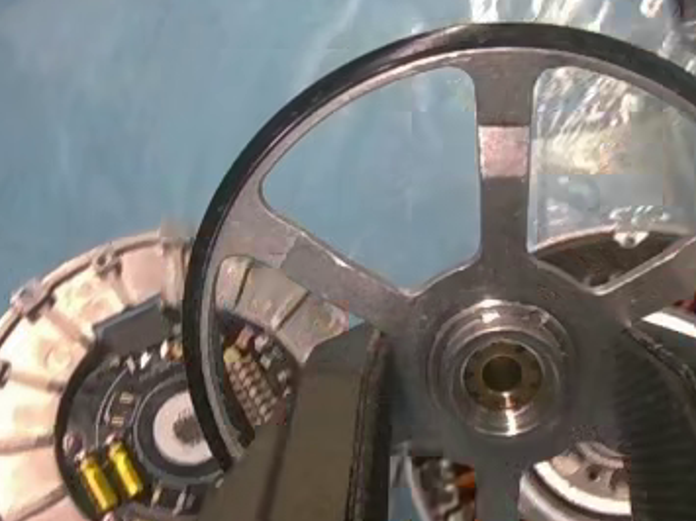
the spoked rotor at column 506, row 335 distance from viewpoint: 10.0 centimeters
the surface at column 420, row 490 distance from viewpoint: 17.2 centimeters
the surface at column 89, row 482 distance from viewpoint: 16.6 centimeters
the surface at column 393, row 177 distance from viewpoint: 28.0 centimeters
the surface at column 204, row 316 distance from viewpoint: 11.8 centimeters
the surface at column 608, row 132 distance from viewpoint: 25.2 centimeters
